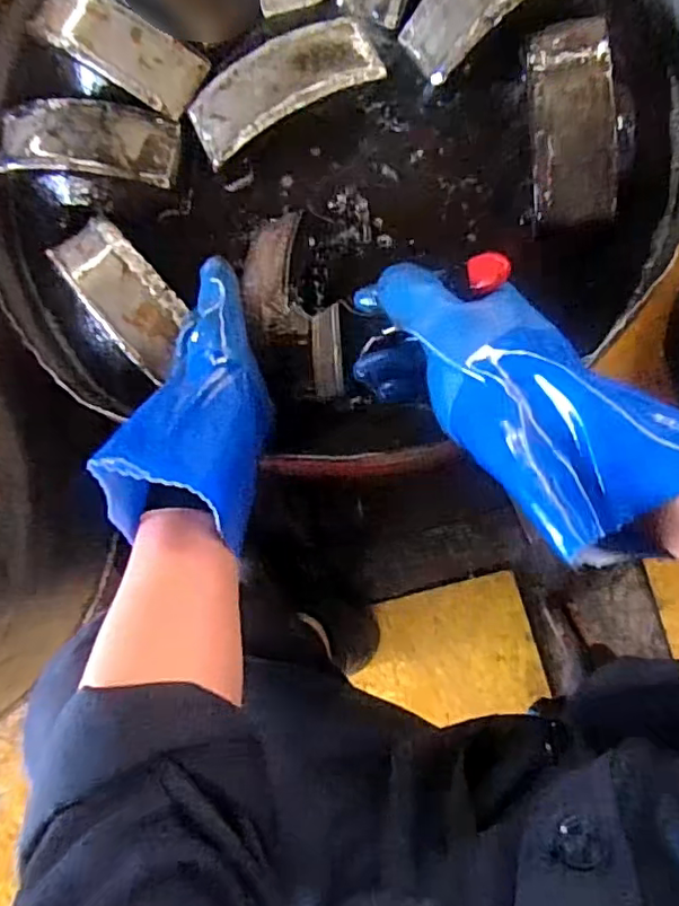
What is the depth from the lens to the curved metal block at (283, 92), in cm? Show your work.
Opposite edges: (194, 130), (369, 34)
Actual size across the line of sight ≈ 15.8 cm
Apparent size = √((369 − 194)² + (130 − 34)²) = 200 px
Focal length ≈ 640 px
Depth = focal length × actual size / apparent size = 640 × 15.8 / 200 = 50.6 cm
